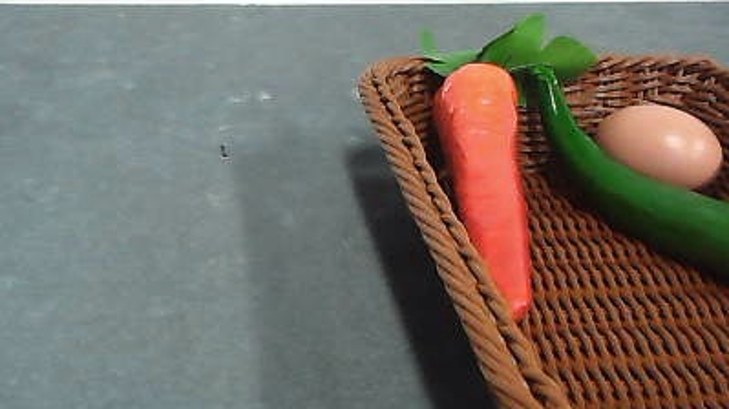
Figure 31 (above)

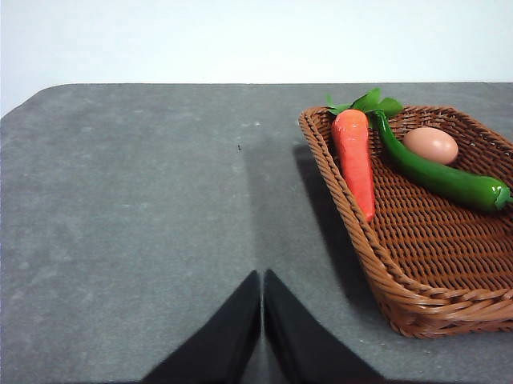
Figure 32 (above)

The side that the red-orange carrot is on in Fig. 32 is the right.
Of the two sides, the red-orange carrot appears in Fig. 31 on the right.
